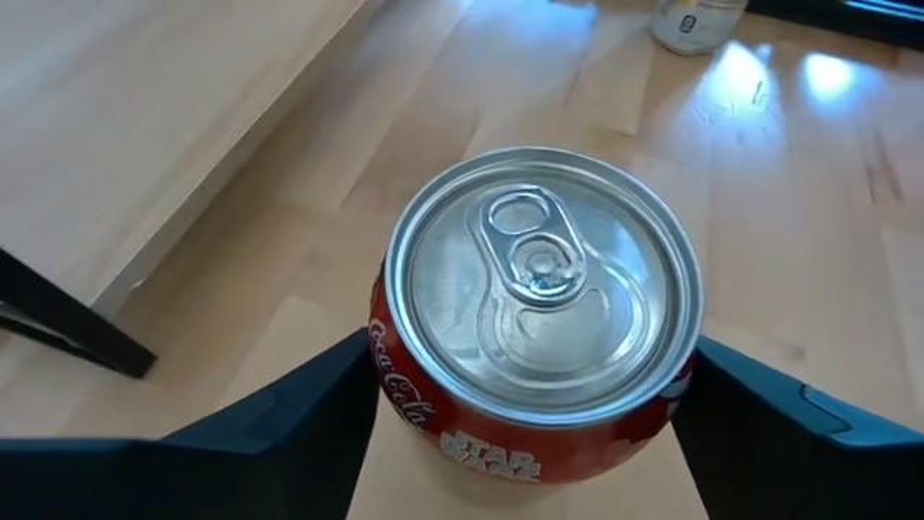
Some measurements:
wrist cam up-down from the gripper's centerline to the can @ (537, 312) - 20 mm up
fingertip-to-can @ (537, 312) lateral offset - 2 mm to the right
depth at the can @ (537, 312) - 81 mm
